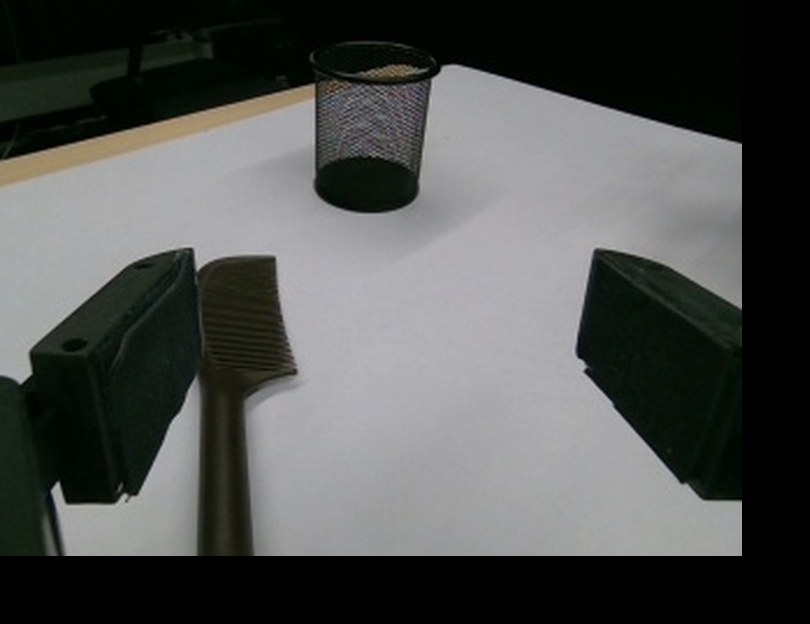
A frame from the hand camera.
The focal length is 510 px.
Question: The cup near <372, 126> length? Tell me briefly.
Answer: Estimated 5.0 inches.

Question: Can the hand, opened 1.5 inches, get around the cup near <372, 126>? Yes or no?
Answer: No.

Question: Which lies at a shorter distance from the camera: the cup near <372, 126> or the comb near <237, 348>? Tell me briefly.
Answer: Going with the comb.

